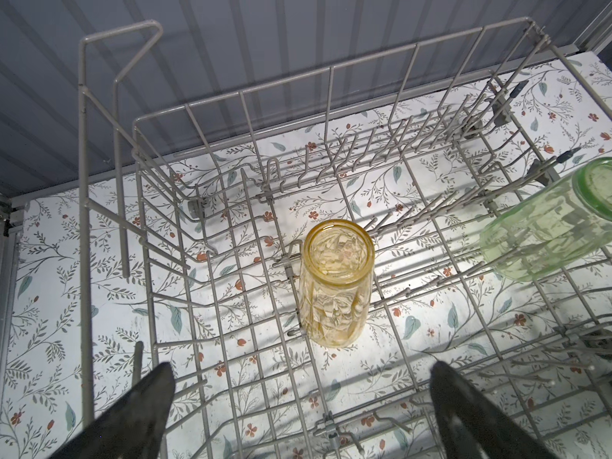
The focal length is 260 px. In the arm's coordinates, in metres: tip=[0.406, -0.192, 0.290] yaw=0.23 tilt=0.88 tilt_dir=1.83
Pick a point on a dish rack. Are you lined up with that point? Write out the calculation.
Dish rack: pixel (225, 262)
Where the gripper would land, going straight down: (307, 356)
Offset right in the picture ≈ -0.123 m
Offset up in the picture ≈ 0.121 m
Picture right, in the arm's axes = (cos(yaw), sin(yaw)) = (cos(0.23), sin(0.23)) = (0.974, 0.228)
Picture up, in the arm's axes = (-sin(yaw), cos(yaw)) = (-0.228, 0.974)
Move = offset right * picture right + offset up * picture up = -0.123 * (0.974, 0.228) + 0.121 * (-0.228, 0.974) = (-0.147, 0.090) m
New position = tip + move = (0.406, -0.192) + (-0.147, 0.090) = (0.259, -0.102) m
Length of the move = sqrt((-0.147)^2 + 0.090^2) = 0.172 m
Lined up (within 0.02 m)? 0.172 >= 0.02, so no
